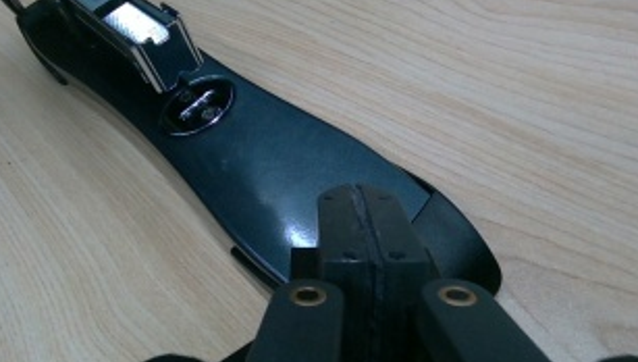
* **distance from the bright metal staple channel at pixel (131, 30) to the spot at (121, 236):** 6.6cm
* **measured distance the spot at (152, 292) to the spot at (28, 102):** 12.6cm
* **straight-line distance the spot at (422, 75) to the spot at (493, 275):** 8.1cm
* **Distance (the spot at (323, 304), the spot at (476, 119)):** 10.6cm
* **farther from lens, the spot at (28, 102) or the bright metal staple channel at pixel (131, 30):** the spot at (28, 102)
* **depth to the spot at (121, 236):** 14.9cm
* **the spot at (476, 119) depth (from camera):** 15.0cm
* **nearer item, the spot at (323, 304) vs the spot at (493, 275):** the spot at (323, 304)
